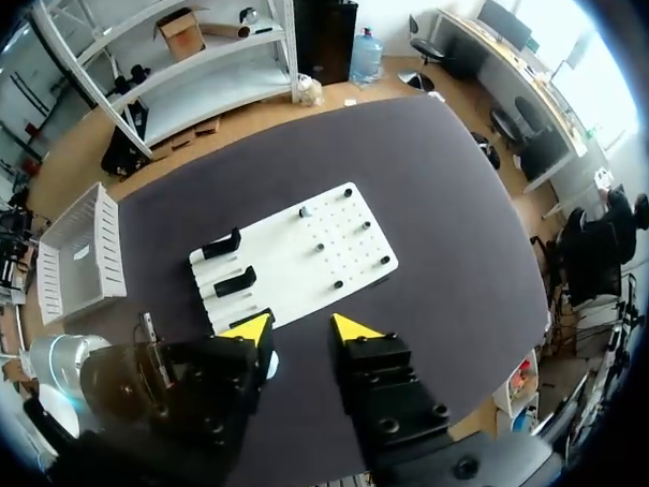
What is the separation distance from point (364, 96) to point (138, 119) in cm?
174.1

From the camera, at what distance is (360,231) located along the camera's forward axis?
1.144 feet

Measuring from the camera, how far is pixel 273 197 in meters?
0.362

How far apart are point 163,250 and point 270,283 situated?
210 mm

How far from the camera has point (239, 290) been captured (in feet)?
0.987

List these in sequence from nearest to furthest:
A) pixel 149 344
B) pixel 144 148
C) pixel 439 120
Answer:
pixel 149 344, pixel 439 120, pixel 144 148

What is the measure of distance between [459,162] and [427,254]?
0.238m

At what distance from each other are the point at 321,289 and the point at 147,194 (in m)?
0.394

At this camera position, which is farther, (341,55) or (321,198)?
(341,55)

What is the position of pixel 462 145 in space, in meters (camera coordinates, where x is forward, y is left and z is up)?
(0.427, -0.332, 0.226)

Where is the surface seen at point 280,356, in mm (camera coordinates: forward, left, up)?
(300, 62, -167)

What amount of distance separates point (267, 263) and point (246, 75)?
1.607 meters

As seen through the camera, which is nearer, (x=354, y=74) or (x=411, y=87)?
(x=354, y=74)

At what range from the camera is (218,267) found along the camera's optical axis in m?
0.320

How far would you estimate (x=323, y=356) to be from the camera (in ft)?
0.996

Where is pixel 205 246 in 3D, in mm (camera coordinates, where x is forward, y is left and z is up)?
(302, 175, -5)

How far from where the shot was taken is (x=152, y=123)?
3.638 ft

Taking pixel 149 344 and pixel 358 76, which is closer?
pixel 149 344

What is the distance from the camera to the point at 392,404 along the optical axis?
0.054 metres

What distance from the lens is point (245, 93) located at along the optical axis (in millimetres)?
1180

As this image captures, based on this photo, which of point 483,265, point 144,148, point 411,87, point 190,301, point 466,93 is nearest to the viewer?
point 190,301

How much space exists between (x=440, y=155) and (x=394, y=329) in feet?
1.175

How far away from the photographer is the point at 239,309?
306 mm
